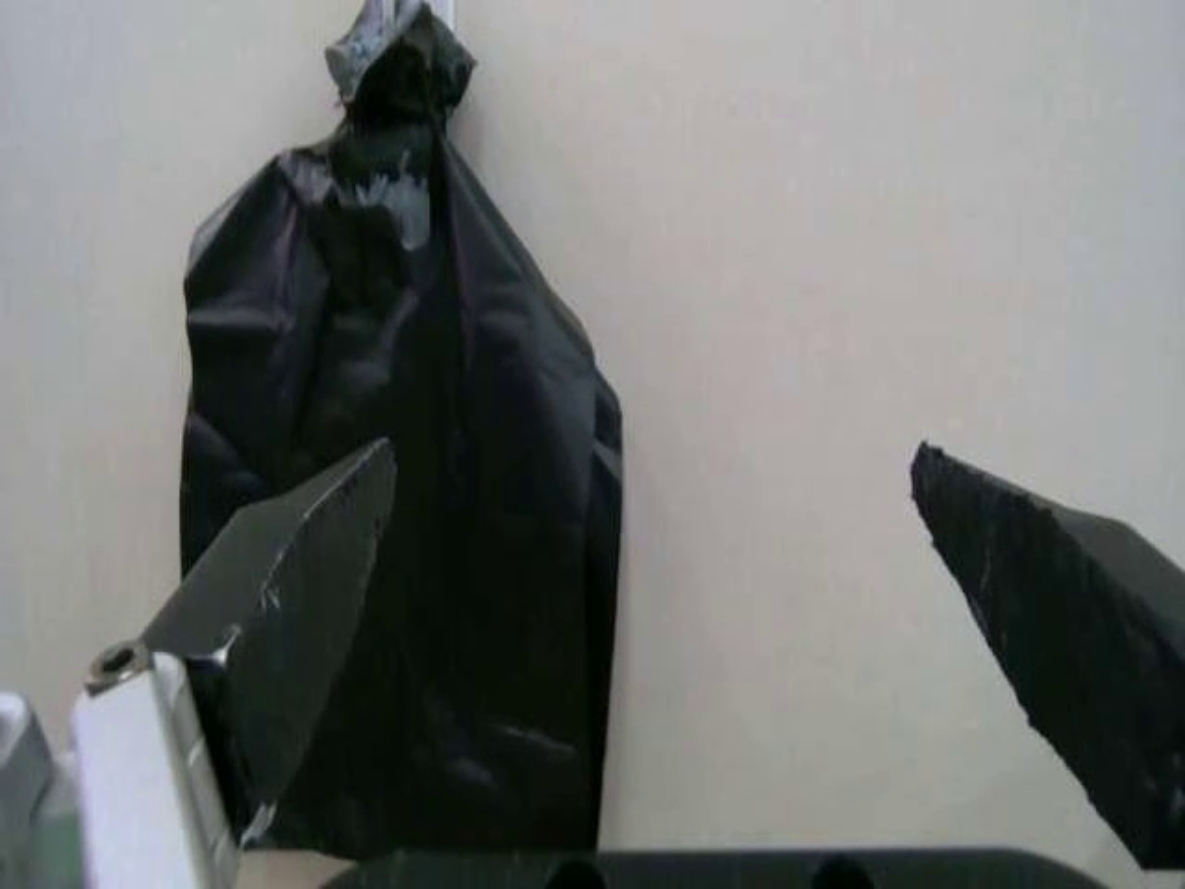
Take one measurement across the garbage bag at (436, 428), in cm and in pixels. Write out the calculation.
Actual size ≈ 29.2 cm
Opposite edges: (186, 428), (621, 428)
Size in the image = 621 − 186 = 435 px
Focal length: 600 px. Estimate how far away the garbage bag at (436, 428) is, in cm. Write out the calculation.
Depth = focal length × actual size ÷ size in the image = 600 × 29.2 ÷ 435 = 40.3 cm
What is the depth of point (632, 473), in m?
0.385
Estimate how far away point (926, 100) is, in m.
0.337
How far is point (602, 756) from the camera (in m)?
0.377
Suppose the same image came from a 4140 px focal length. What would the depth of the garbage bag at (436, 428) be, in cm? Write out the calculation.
Depth = focal length × actual size ÷ size in the image = 4140 × 29.2 ÷ 435 = 277.9 cm
